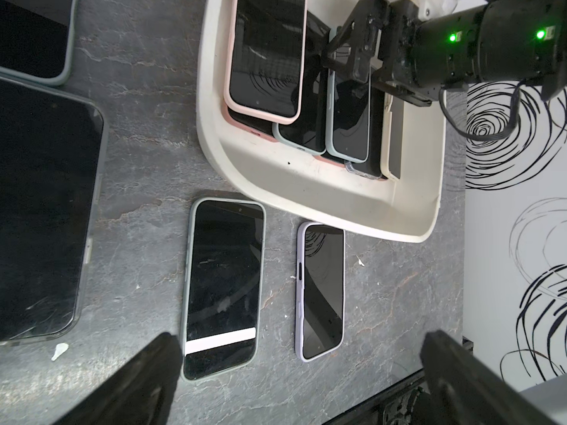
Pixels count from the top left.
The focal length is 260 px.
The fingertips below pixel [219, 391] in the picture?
no
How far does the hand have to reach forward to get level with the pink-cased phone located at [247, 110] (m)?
approx. 0.185 meters
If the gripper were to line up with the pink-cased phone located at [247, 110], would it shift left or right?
left
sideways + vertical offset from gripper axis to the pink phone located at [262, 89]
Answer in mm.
36 millimeters to the left, 60 millimeters up
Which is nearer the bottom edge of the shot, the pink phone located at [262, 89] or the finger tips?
the finger tips
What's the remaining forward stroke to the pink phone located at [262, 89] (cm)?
approx. 20.2 centimeters
